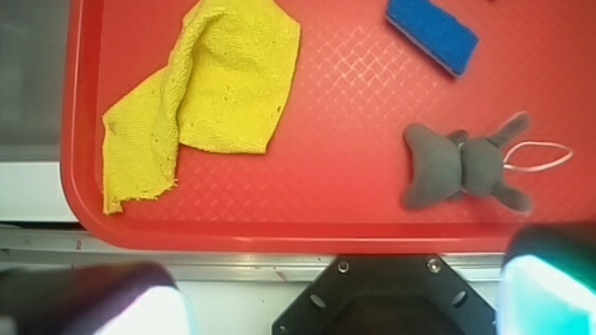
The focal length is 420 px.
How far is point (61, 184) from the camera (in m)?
0.276
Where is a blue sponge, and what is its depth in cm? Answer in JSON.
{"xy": [431, 26], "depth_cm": 28.2}
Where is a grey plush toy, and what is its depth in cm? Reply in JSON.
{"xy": [463, 165], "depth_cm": 26.5}
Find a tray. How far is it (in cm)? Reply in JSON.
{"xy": [348, 227], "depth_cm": 28.7}
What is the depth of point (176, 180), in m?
0.292
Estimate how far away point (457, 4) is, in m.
0.305
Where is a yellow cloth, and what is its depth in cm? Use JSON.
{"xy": [208, 84], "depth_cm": 29.1}
